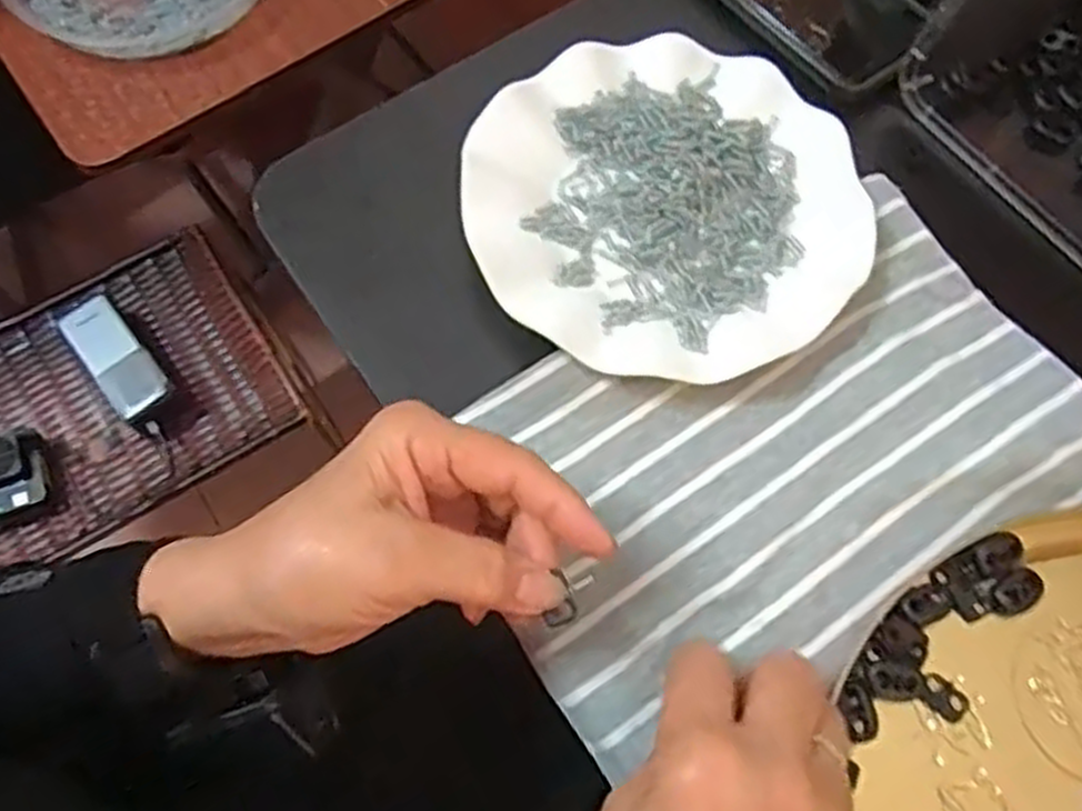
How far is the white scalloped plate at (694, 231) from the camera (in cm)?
42.0
